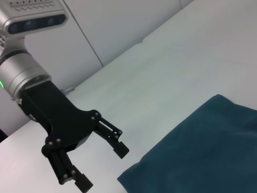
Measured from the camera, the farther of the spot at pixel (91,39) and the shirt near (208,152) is the spot at pixel (91,39).
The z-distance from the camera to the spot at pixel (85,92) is 76.0cm.
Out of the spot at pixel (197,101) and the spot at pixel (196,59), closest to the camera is the spot at pixel (197,101).
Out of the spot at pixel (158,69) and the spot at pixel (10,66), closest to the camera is the spot at pixel (10,66).
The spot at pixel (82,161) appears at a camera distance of 51.0cm.
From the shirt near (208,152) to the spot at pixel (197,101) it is 12.9cm.
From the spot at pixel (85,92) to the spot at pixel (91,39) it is 19.2cm.
